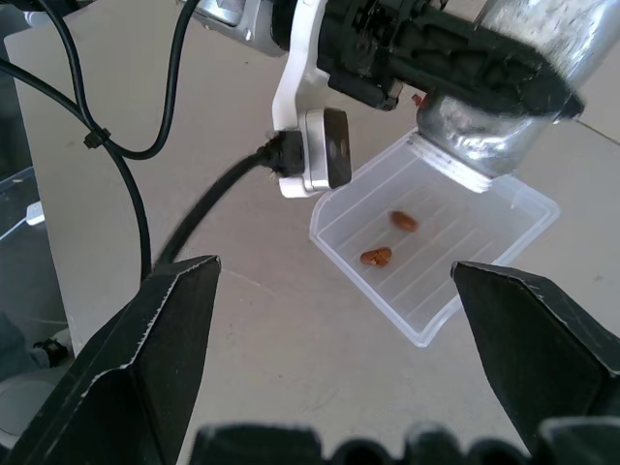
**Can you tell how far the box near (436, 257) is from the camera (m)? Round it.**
approximately 0.26 meters

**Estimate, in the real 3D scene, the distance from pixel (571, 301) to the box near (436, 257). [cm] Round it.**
approximately 19 centimeters

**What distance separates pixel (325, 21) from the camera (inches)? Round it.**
approximately 6 inches

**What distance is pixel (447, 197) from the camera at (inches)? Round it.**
approximately 11 inches

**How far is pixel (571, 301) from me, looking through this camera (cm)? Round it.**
approximately 7 centimeters

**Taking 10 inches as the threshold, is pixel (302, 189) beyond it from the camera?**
no

